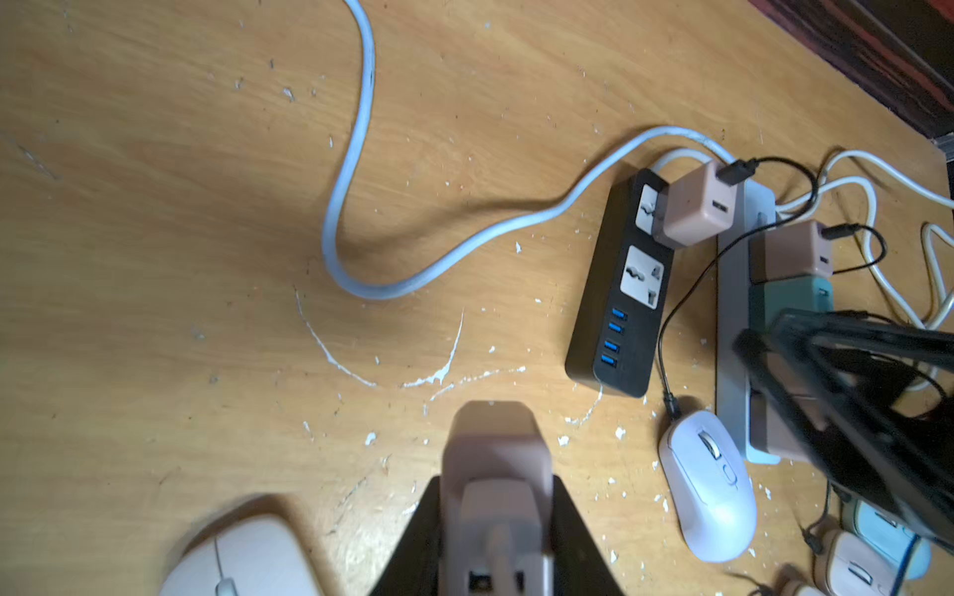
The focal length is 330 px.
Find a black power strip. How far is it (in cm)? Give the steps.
Pixel: (611, 352)
Endpoints: (603, 387), (650, 171)
Size in the image = √((650 − 603)² + (387 − 171)²) = 221 px
Actual size ≈ 15.6 cm
Depth = focal length × actual size / size in the image = 330 × 15.6 / 221 = 23.3 cm
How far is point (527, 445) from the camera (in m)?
0.079
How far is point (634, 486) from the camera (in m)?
0.252
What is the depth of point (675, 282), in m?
0.292
